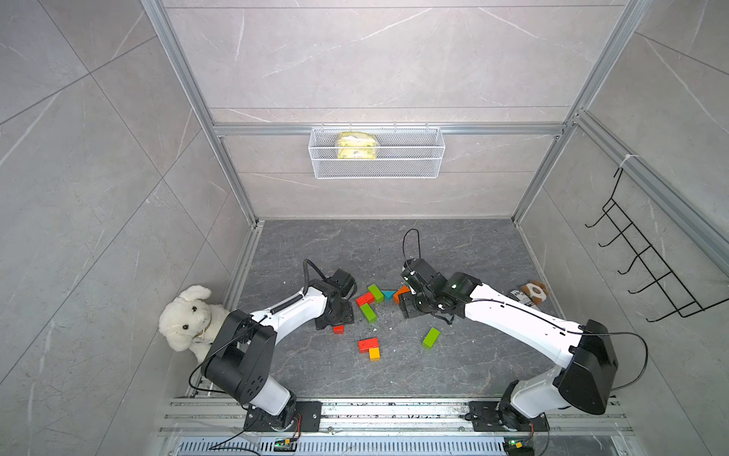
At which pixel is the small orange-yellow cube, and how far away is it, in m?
(374, 354), 0.836 m
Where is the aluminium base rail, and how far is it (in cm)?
(199, 427), 73.6 cm
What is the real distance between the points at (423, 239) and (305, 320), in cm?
70.7
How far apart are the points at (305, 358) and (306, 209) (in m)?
0.636
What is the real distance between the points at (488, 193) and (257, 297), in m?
1.006
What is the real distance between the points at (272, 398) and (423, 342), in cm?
46.2
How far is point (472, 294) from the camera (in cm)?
53.7
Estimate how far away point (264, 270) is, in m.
1.066
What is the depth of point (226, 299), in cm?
104.6
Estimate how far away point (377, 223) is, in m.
1.225
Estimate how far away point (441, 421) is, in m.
0.752
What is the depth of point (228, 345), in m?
0.460
